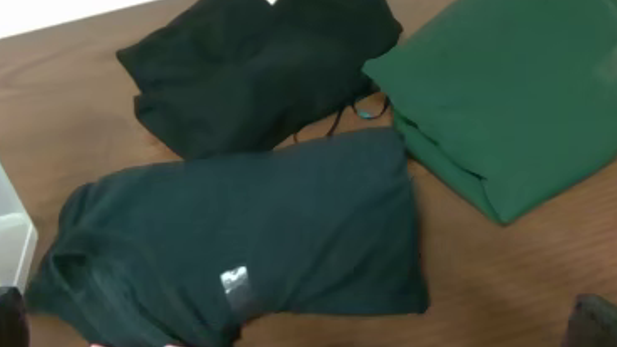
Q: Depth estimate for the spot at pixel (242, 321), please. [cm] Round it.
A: 26
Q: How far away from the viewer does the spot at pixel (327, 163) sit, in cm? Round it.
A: 30
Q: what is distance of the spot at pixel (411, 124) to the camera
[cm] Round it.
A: 32
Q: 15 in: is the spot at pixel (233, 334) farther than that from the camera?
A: no
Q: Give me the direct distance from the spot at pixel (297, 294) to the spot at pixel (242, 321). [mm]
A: 29
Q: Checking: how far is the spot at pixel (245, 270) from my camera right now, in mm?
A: 257
